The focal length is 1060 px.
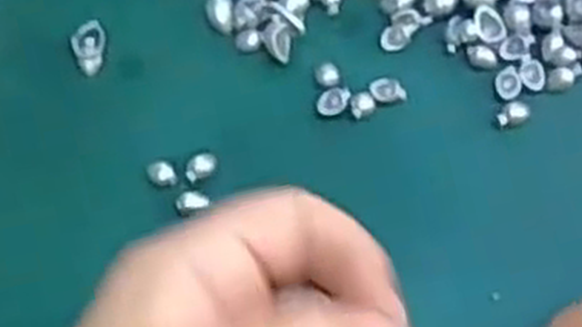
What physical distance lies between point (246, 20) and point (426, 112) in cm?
6.5

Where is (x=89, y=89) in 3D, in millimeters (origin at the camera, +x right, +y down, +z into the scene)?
(-63, -23, 346)

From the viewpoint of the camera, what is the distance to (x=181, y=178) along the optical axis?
0.327m

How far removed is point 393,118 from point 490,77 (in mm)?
34

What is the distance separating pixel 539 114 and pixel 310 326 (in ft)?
0.463

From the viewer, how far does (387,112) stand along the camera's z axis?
329 mm

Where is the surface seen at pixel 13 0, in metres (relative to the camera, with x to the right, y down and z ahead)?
(-0.090, -0.053, 0.359)

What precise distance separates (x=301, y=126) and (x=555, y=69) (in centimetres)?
8.2

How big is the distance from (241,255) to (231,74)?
0.111 m

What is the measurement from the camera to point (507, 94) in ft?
1.074

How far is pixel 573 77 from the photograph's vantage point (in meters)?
0.328

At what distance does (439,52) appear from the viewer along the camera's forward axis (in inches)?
13.23

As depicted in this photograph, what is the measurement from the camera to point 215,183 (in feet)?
1.071

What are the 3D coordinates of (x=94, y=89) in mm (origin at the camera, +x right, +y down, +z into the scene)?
(-62, -23, 346)

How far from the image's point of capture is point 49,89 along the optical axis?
1.141 ft

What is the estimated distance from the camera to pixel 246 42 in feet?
1.128

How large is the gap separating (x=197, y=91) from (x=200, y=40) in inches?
0.70

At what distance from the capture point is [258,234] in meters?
0.249
